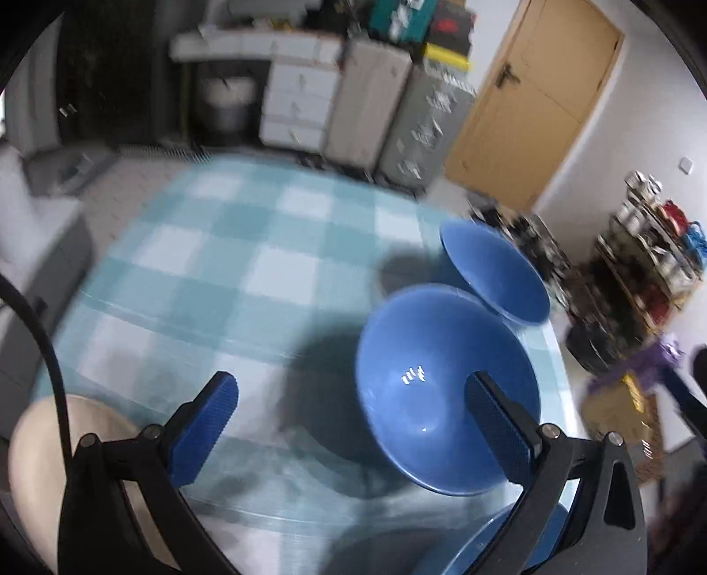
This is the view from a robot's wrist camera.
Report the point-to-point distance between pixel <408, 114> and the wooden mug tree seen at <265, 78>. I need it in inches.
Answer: I can't find the wooden mug tree in this picture.
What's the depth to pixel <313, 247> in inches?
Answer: 13.2 in.
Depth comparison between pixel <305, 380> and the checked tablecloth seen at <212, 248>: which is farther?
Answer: The checked tablecloth seen at <212, 248>.
